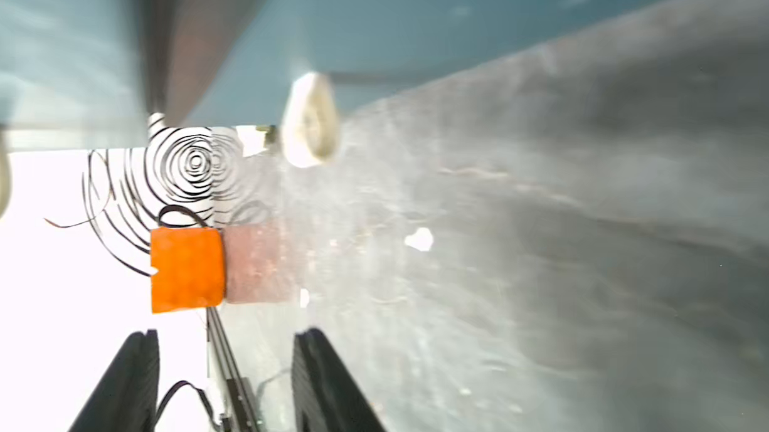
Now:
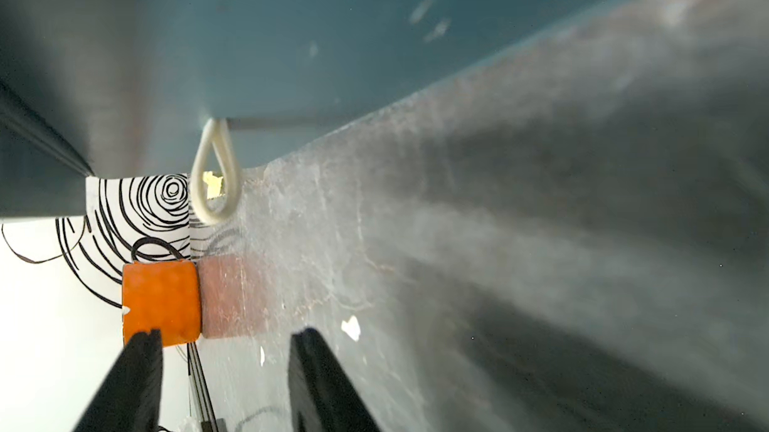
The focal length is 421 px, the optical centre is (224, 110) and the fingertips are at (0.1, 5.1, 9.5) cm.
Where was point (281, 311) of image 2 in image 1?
[331, 248]
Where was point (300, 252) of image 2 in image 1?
[357, 184]
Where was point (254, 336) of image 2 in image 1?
[295, 282]
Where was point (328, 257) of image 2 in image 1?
[395, 179]
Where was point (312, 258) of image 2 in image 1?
[373, 186]
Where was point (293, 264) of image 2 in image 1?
[348, 198]
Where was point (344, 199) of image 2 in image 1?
[417, 119]
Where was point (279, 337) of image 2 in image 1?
[327, 274]
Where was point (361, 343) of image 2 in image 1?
[432, 251]
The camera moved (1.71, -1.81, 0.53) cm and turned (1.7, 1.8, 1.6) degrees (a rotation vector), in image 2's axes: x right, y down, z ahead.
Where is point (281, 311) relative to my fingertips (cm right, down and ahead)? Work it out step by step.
In image 1: (331, 248)
Lens distortion: small
With the camera's turn undone = (331, 248) rotated by (-1.7, -1.8, -1.6) degrees = (322, 258)
Shift in y = 258 − 311 = -53 px
Pixels from centre = 258 − 110 = 148 px
Depth = (focal length × move down − pixels from centre × move ahead) ÷ shift = (421 × (-1.81) − 148 × 0.53) ÷ (-53) = (-762.01 − 78.44) ÷ (-53) = -840.45 ÷ (-53) = 15.9 cm
Right of the camera ≈ 2.2 cm
Down from the camera ≈ 7.1 cm
Offset = (right, down, depth) − fingertips = (2.2, 7.1, 15.9) − (0.1, 5.1, 9.5) = (2.1, 2.0, 6.4) cm
If I closed now, would that point be between the fingertips? no
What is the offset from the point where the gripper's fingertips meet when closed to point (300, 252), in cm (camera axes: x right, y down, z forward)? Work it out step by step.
In image 1: (357, 184)
Lens distortion: small
With the camera's turn undone = (357, 184) rotated by (-1.7, -1.8, -1.6) degrees = (345, 193)
Shift in y = 193 − 252 = -59 px
Pixels from centre = 193 − 110 = 83 px
Depth = (focal length × move down − pixels from centre × move ahead) ÷ shift = (421 × (-1.81) − 83 × 0.53) ÷ (-59) = (-762.01 − 43.99) ÷ (-59) = -806 ÷ (-59) = 13.7 cm
Right of the camera ≈ 2.5 cm
Down from the camera ≈ 4.3 cm
Offset = (right, down, depth) − fingertips = (2.5, 4.3, 13.7) − (0.1, 5.1, 9.5) = (2.4, -0.8, 4.2) cm
If I closed now, would that point be between the fingertips? no
